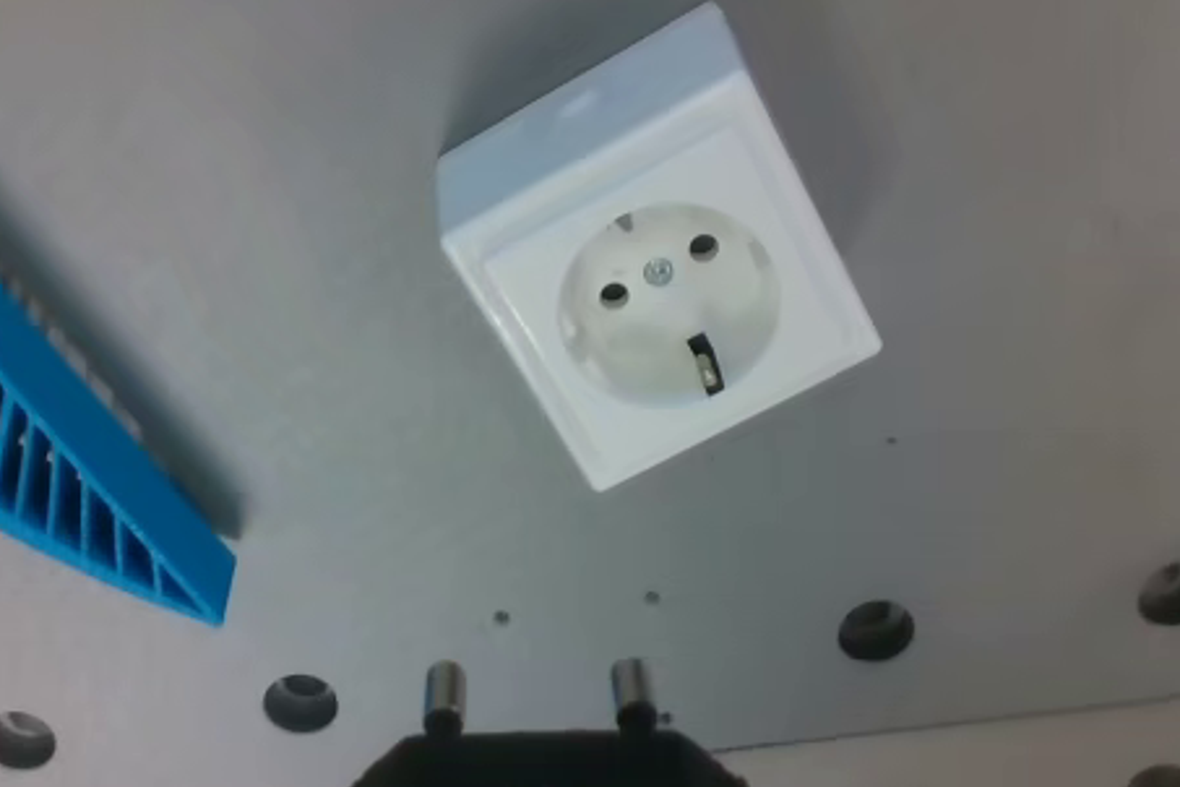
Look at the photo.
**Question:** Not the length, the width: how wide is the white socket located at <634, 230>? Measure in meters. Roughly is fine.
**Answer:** 0.06

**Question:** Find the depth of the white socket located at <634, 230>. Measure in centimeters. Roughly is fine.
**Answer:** 29

